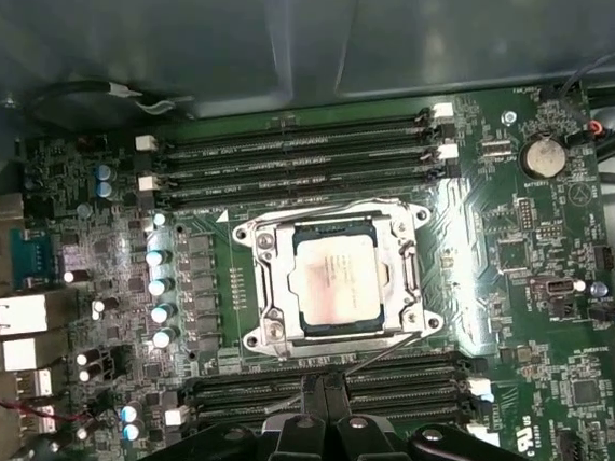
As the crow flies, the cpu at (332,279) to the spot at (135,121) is 131 mm.
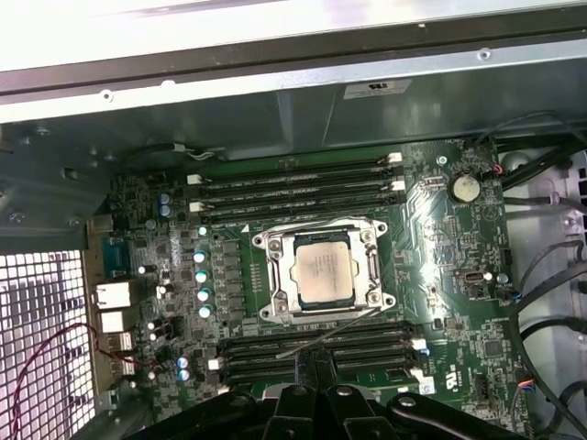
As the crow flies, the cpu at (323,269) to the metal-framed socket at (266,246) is 46 mm.
